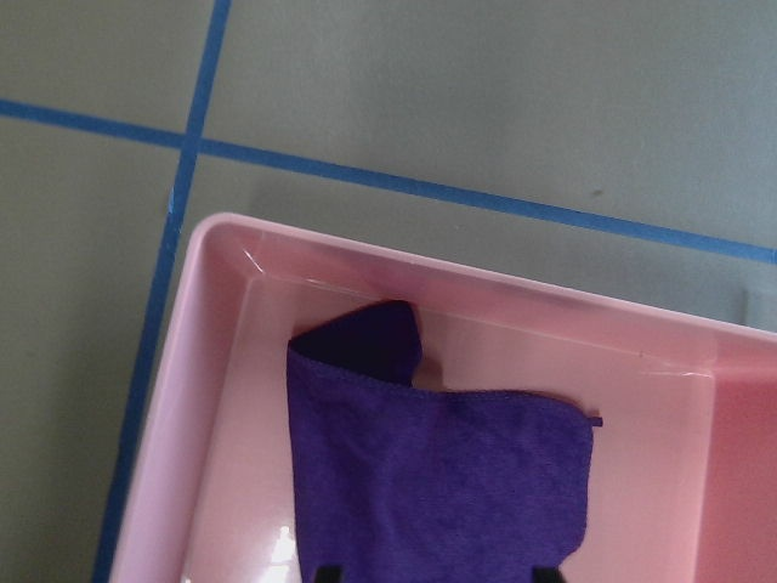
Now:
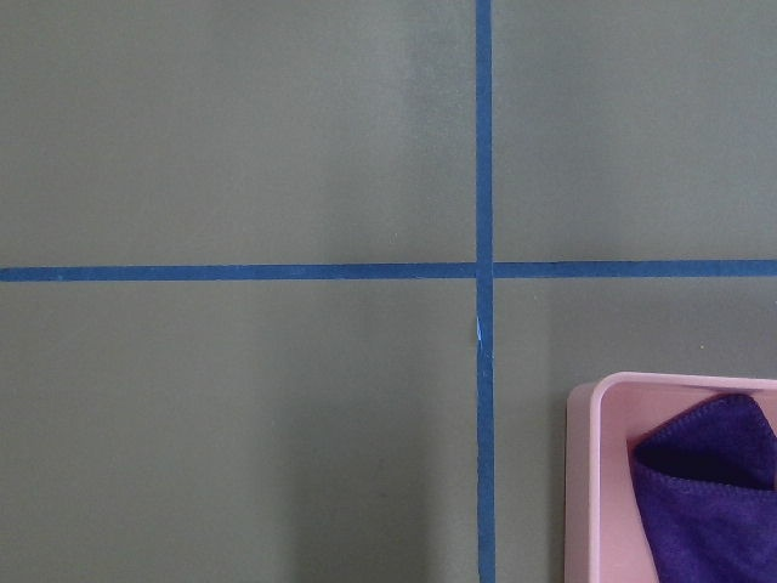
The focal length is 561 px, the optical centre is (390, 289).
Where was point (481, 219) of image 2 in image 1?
[199, 92]
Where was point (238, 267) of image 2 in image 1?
out of view
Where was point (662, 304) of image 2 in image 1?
[355, 210]
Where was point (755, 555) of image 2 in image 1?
[370, 441]
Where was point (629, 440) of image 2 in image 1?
[294, 332]
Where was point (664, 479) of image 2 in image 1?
[305, 362]
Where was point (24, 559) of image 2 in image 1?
out of view
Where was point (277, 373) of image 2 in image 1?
out of view
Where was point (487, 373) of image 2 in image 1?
[171, 245]
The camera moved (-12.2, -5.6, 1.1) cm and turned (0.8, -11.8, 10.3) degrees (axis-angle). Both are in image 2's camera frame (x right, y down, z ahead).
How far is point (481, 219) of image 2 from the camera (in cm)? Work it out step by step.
Match in image 1: (199, 92)
Lens distortion: small
Corrected for the turn = (199, 92) rotated by (-0.8, 11.8, -10.3) degrees = (292, 136)
Parallax in x = 292 - 481 = -189 px
Pixels from centre = 292 - 390 = -98 px
Depth = (focal length * move right - pixels from centre * move ahead) / parallax = (561 * (-12.2) - (-98) * 1.1) / (-189) = (-6844.2 - (-107.8)) / (-189) = -6736.4 / (-189) = 35.6 cm
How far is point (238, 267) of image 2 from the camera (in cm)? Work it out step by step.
Match in image 1: out of view, so can't triangulate
Depth by eye ≈ 37.2 cm
